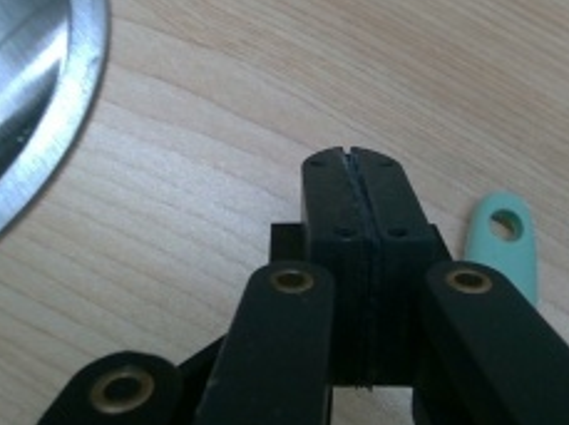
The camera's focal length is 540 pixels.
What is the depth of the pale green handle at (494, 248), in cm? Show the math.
Real size ≈ 1.7 cm
Edge pixels: (465, 248), (535, 248)
Apparent size = 535 − 465 = 70 px
Distance = focal length × real size ÷ apparent size = 540 × 1.7 ÷ 70 = 13.1 cm
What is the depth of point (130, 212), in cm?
13.3
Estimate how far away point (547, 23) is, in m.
0.153
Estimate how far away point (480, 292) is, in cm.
6.9
